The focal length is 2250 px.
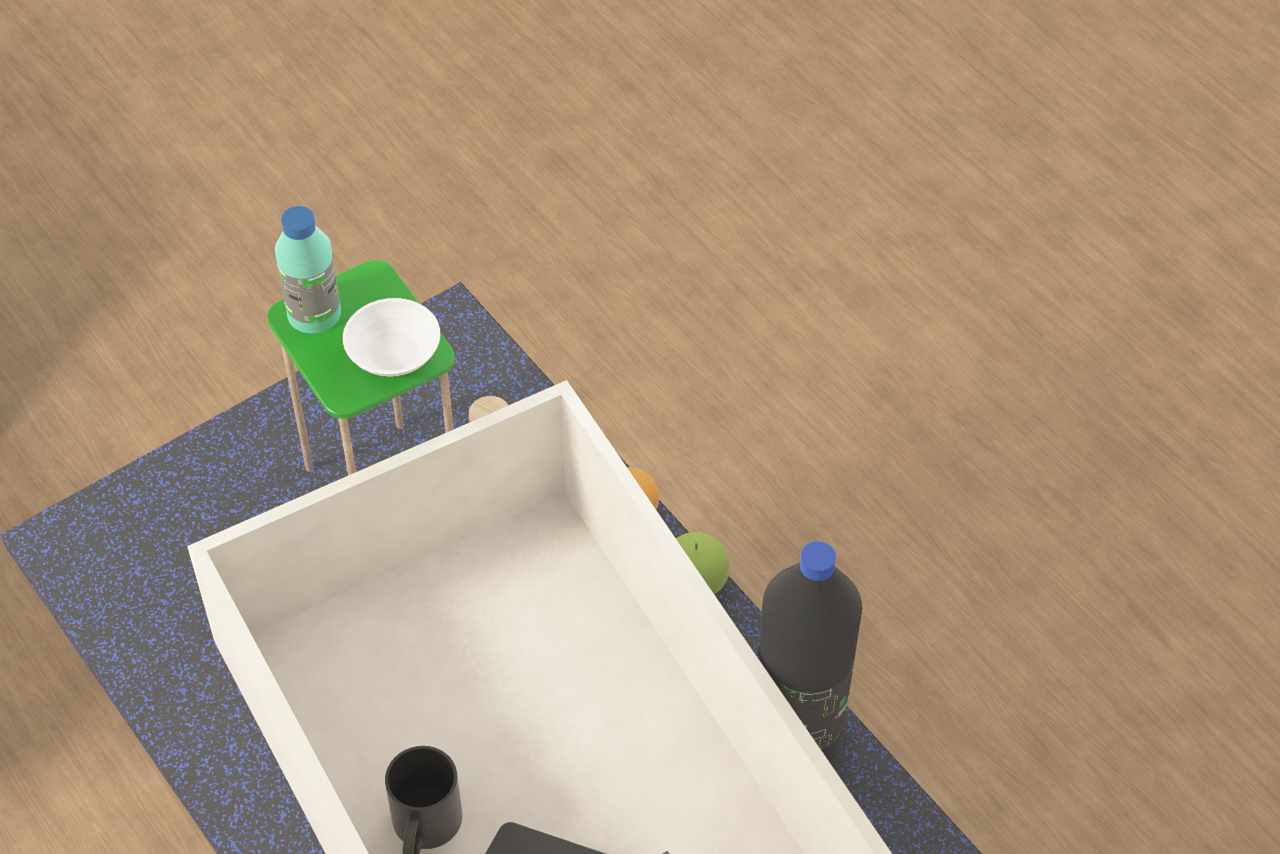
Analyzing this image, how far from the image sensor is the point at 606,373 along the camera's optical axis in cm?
328.5

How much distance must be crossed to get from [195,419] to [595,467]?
1.200 meters

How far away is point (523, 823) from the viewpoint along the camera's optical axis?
2.105 m

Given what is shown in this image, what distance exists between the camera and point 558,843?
79.55 inches

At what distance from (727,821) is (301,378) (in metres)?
0.690

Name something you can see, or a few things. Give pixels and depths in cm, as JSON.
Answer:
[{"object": "bottle", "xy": [812, 641], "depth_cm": 195.1}]

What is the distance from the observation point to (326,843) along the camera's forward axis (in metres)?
2.046

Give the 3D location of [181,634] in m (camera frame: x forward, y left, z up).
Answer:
(2.230, 0.455, -0.206)

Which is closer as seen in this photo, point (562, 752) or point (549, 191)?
point (562, 752)

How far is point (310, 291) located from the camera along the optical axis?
208.5 cm

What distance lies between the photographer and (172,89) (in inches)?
142.82

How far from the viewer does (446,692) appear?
7.179 ft

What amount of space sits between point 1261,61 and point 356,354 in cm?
209.9

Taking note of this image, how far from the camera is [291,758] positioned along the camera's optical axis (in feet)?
6.632

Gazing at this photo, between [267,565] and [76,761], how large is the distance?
88.8 cm

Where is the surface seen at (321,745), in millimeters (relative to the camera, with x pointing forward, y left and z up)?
(2153, 305, -305)

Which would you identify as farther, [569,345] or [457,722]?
[569,345]
